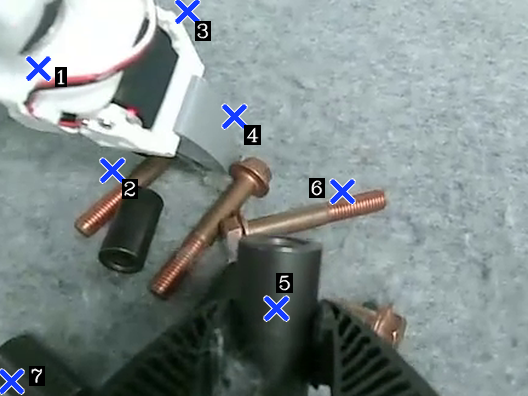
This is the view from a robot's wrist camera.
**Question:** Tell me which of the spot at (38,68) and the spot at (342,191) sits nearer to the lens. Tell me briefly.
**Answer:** Going with the spot at (38,68).

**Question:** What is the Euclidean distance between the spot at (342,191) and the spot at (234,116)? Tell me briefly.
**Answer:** About 76 mm, straight-line.

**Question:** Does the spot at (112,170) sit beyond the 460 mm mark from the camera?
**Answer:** no

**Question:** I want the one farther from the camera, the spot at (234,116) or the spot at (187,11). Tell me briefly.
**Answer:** The spot at (187,11) is the more distant one.

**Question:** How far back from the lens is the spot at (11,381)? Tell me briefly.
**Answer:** The spot at (11,381) sits about 185 mm away.

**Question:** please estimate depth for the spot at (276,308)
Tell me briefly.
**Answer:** Looks like 118 mm.

